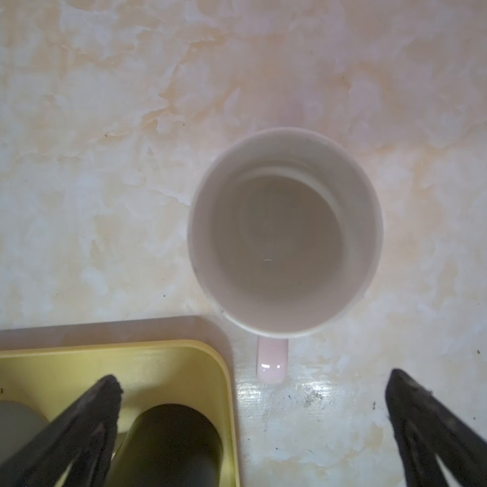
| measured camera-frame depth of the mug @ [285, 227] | 21 cm |
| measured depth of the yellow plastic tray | 22 cm |
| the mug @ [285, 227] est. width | 8 cm |
